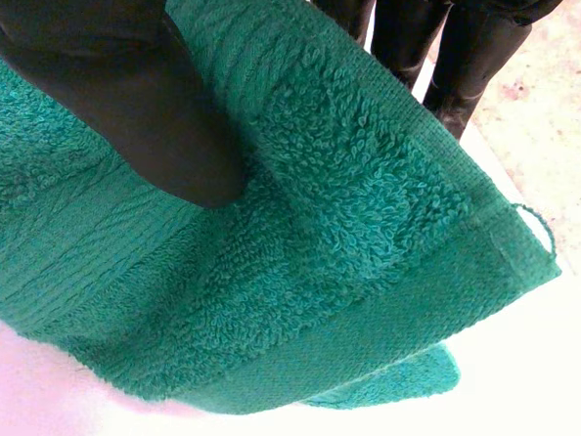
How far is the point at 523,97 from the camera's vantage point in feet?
1.809

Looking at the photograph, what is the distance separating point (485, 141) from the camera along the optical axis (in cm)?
59.7

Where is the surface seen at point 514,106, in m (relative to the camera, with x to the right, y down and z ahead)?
(0.326, -0.163, 0.561)

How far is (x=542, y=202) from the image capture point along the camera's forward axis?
571 millimetres

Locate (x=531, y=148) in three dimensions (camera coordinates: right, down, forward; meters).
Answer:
(0.350, -0.102, 0.561)

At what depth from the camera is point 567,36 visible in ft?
1.652

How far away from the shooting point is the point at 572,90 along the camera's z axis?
51.5 centimetres

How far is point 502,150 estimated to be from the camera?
587 mm

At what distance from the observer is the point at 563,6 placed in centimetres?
49.9

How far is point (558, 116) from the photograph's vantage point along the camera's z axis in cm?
53.2

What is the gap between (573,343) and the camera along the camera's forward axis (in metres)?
0.452

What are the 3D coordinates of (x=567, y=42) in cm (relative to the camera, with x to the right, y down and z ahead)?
(36.1, -22.9, 50.5)

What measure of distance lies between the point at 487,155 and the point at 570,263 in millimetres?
198
